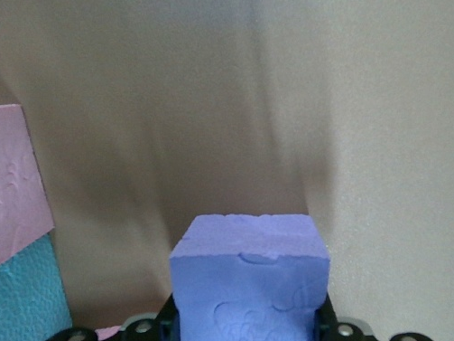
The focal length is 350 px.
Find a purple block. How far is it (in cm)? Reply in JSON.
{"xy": [250, 273], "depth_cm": 12.3}
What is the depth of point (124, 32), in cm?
15.7
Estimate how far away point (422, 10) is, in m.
0.158
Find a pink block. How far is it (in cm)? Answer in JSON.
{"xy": [17, 216], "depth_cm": 15.4}
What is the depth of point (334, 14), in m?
0.158
